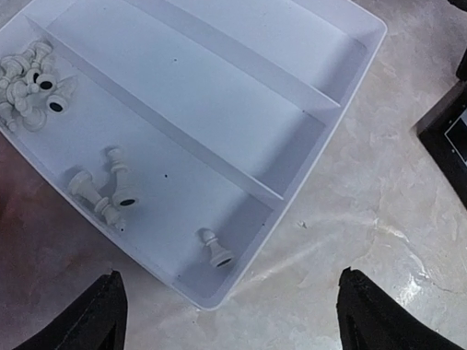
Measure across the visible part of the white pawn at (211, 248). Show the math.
Physical size ≈ 2.6 cm
Edges: (199, 235), (226, 263)
Size in the image = √((226 - 199)² + (263 - 235)²) = 39 px
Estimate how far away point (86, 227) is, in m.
0.205
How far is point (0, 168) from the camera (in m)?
0.213
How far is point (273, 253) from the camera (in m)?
0.208
